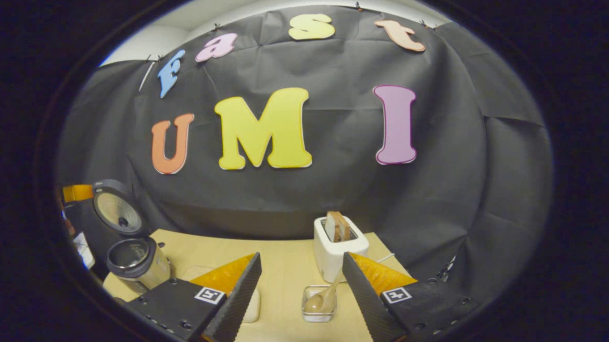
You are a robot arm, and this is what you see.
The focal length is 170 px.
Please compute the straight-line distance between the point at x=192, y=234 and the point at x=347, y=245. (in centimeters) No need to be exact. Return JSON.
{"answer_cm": 77}
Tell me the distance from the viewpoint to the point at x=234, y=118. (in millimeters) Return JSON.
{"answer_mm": 561}
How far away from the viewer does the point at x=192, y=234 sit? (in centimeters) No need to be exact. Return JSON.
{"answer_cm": 69}
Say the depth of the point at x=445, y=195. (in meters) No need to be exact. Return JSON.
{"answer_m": 0.47}
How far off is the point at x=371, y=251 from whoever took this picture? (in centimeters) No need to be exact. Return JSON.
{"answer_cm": 52}
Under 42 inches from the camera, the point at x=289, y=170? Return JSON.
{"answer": true}
